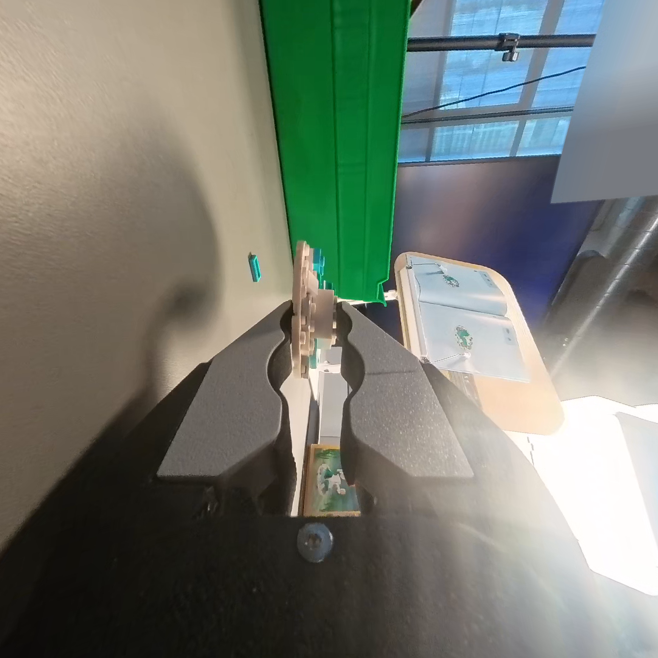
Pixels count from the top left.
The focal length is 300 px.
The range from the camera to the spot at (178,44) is 0.111 m.
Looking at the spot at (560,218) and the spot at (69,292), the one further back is the spot at (560,218).
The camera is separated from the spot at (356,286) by 0.336 m.
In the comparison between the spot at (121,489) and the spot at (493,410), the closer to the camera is the spot at (121,489).
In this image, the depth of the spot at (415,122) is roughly 2.424 m.
